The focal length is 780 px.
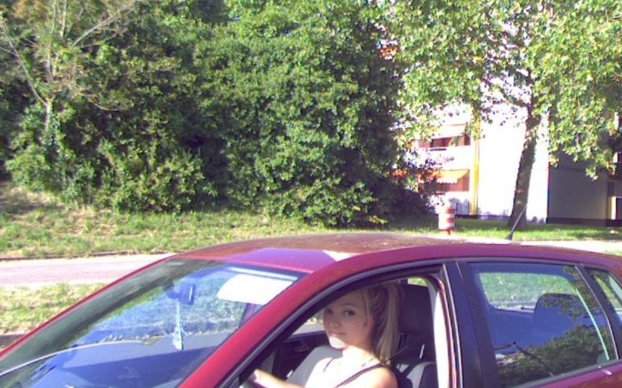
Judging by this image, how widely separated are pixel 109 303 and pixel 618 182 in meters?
52.4

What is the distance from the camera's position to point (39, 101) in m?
20.3

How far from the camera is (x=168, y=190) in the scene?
68.0 feet

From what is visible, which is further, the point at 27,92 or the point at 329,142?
the point at 329,142

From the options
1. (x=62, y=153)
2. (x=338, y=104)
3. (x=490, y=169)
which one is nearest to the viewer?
(x=62, y=153)

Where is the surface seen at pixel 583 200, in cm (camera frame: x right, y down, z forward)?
(1658, 34, 4629)

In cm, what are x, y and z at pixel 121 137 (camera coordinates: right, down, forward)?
(-481, -138, 2065)

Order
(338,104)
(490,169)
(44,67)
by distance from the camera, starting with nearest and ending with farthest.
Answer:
1. (44,67)
2. (338,104)
3. (490,169)

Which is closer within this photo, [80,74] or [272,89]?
[80,74]

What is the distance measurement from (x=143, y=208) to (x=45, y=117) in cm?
317

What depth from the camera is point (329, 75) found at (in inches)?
892

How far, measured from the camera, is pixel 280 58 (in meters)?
23.6

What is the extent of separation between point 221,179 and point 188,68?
10.5 ft

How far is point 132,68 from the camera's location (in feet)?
68.4

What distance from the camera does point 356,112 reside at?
74.9 ft

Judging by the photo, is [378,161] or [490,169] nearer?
[378,161]

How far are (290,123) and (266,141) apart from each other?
4.00 ft

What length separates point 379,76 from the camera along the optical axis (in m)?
24.0

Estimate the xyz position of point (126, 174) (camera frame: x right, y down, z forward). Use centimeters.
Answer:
(-468, -48, 2057)

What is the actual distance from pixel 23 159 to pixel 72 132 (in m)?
1.61

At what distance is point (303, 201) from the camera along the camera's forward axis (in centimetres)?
2236

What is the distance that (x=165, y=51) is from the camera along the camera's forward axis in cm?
2395

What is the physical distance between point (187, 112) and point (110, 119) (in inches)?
86.0
